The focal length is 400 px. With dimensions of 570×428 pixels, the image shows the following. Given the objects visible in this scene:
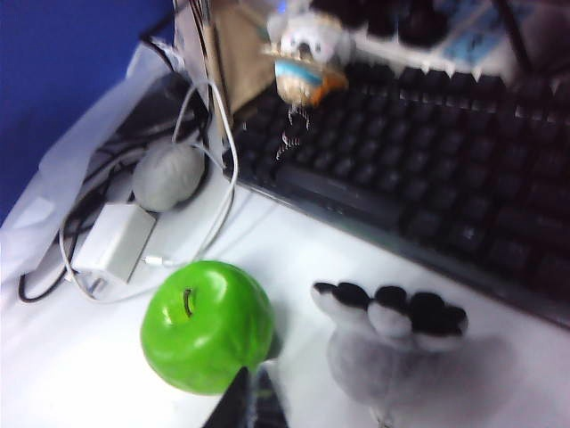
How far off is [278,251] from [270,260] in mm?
10

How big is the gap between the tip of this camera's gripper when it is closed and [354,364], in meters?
0.12

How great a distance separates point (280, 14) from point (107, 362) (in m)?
0.31

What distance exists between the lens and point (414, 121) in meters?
0.28

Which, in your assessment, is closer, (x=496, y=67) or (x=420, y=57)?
(x=496, y=67)

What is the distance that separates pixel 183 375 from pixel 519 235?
200mm

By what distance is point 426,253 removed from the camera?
0.25m

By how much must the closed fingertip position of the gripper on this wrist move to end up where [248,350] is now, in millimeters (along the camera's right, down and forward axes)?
(-15, 43, 141)

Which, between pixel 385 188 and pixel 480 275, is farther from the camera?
pixel 385 188

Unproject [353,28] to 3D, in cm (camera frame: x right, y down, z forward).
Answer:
(5.7, -16.5, 36.5)

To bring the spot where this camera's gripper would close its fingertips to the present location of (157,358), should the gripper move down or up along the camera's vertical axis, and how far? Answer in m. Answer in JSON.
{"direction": "down", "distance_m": 0.047}

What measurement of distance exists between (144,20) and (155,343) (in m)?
0.43

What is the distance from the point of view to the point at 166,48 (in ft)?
1.56

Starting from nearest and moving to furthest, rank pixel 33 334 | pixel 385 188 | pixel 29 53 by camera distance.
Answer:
pixel 385 188, pixel 33 334, pixel 29 53

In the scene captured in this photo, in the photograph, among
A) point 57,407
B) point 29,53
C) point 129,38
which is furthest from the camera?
point 129,38

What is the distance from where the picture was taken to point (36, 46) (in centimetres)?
45.2

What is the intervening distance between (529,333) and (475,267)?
0.154 feet

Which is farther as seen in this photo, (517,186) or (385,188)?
(385,188)

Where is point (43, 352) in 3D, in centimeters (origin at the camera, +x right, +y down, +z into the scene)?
(-22.3, 12.6, 36.7)

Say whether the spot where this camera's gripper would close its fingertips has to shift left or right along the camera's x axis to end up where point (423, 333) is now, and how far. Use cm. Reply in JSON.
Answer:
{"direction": "right", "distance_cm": 7.1}

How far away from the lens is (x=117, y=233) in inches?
14.41

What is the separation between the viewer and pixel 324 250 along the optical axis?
1.010ft

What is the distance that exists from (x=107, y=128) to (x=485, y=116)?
0.36 metres

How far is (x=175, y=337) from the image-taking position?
0.23 metres

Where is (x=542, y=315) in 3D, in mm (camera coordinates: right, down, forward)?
(137, 56, 221)

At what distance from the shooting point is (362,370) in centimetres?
20.2

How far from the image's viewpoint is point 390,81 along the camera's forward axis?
1.034 ft
